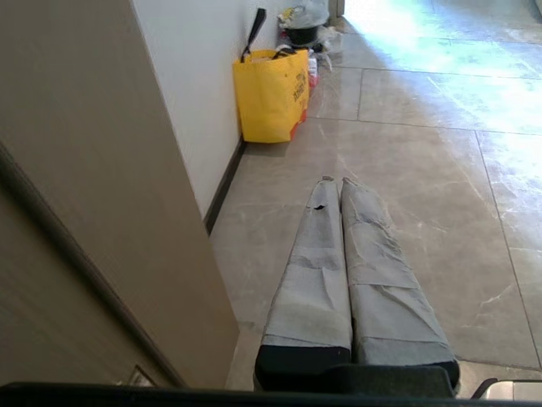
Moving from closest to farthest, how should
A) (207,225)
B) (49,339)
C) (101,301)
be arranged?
(49,339) < (101,301) < (207,225)

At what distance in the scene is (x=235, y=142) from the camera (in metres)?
1.156

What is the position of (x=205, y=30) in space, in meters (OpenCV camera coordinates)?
(-0.152, -0.404, 0.875)

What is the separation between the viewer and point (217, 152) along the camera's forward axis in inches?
40.03

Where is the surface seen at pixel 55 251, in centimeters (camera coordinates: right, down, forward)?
(-15.8, 3.6, 28.2)

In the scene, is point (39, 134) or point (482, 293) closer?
point (39, 134)

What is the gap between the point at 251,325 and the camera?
0.799 metres

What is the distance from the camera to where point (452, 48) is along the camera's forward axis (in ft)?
5.498

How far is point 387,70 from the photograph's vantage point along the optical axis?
1562 mm

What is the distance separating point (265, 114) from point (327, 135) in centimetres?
25.9

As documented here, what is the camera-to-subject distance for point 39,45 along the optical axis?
0.243m

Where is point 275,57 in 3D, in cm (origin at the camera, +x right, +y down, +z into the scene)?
(1.6, -45.9, 116.6)

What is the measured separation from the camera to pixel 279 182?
1112mm

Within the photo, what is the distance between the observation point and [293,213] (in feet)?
3.351

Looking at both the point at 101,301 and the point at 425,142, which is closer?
the point at 101,301

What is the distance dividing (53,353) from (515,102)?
5.270 ft

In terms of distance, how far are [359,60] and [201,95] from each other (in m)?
1.017

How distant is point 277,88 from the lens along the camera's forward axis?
1.082 m

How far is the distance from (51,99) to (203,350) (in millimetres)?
433

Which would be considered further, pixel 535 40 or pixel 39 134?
pixel 535 40

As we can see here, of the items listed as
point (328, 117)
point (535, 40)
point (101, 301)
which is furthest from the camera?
point (535, 40)

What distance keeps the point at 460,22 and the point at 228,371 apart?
207.3cm

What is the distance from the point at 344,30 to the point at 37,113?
1923 millimetres
